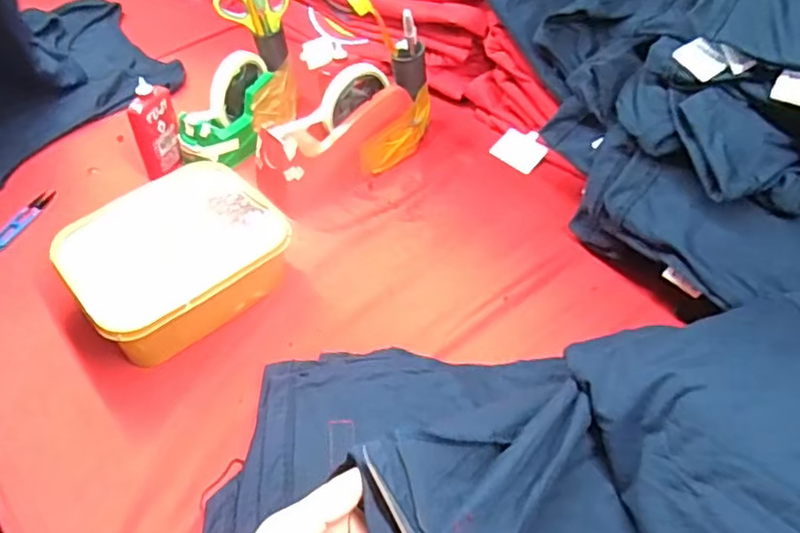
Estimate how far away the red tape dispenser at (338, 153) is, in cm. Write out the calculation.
Edges: (263, 192), (402, 88)
Actual size: about 19.8 cm
Size in pixels = sqrt((402 - 263)^2 + (192 - 88)^2) = 174 px
Focal length: about 620 px
Distance from the camera = focal length * actual size / size in pixels = 620 * 19.8 / 174 = 70.6 cm
